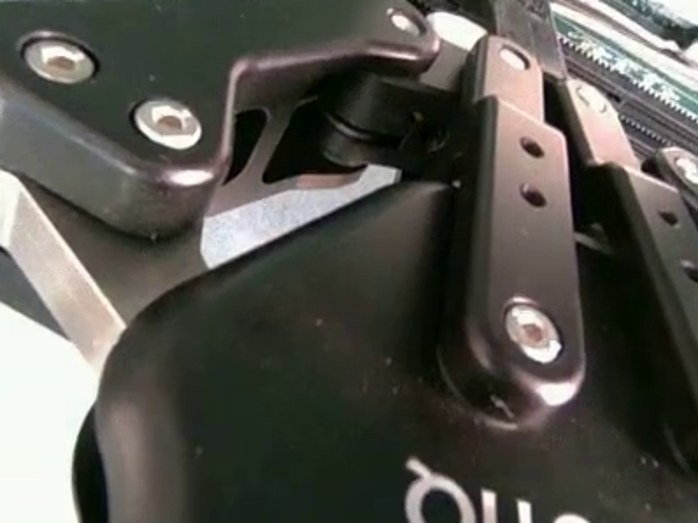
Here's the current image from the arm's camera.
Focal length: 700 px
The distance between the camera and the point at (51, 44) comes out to 7.3 cm.
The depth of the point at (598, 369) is 6.9 cm.
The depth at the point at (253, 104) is 8.7 cm.
